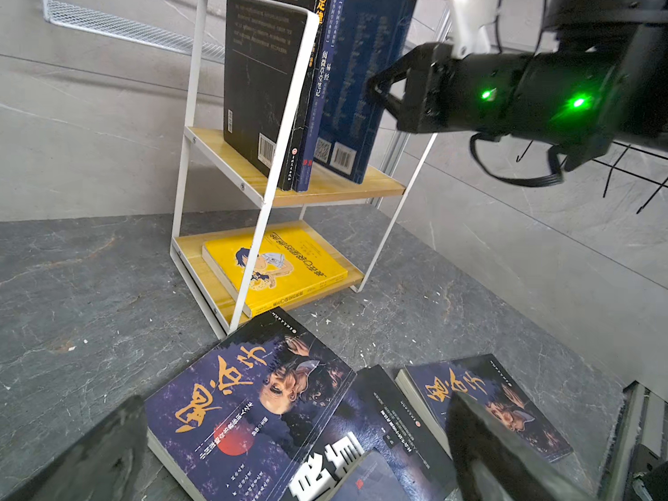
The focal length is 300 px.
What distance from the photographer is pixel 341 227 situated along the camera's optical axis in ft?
2.672

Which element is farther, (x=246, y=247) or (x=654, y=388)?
(x=654, y=388)

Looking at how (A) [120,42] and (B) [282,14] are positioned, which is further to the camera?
(A) [120,42]

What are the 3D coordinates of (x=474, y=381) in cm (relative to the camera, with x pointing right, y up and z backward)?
(21.1, -18.8, -49.7)

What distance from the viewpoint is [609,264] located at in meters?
0.709

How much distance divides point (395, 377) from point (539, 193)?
587 mm

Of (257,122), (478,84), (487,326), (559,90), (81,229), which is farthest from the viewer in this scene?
(487,326)

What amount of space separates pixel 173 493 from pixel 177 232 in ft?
1.096

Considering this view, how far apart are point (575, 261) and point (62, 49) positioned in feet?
3.371

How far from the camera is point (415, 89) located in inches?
10.15

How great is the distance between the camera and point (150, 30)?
0.413 m

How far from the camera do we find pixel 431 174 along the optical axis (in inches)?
37.40

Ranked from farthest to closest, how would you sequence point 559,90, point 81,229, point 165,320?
point 81,229 > point 165,320 > point 559,90

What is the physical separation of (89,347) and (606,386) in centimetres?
87.7

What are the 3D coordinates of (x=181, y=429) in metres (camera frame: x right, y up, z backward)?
(-0.144, -0.157, -0.268)

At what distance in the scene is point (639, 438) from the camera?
0.562 m

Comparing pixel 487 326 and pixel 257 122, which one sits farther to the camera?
pixel 487 326

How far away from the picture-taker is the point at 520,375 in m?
0.581

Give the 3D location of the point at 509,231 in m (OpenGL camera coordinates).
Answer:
(0.440, 0.046, -0.831)

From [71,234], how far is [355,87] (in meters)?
0.480

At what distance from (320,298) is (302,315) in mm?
61

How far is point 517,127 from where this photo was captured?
242 mm

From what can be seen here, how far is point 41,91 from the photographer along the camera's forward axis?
0.377 m
